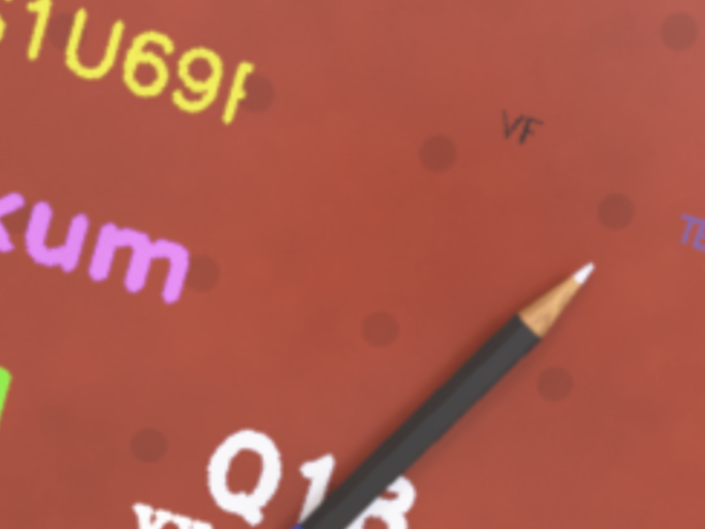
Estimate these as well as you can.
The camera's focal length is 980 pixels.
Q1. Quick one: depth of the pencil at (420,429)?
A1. 25.1cm

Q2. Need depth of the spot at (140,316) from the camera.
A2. 26.0cm

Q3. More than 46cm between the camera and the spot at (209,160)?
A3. no

